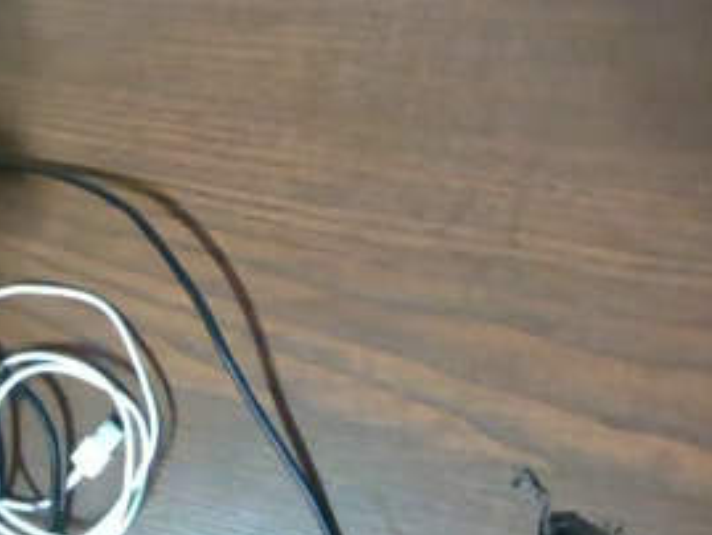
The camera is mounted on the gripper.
Pixel (356,223) lies at roughly 0.379 m from the camera.
Pixel (72,512) sits 0.375 m from the camera.
Pixel (14,268) and pixel (3,480) sit about 0.103 m from each other.
The estimated depth of pixel (318,292) from the camera is 0.376 m.
Measured from the camera, pixel (475,75) is 0.384 m away.
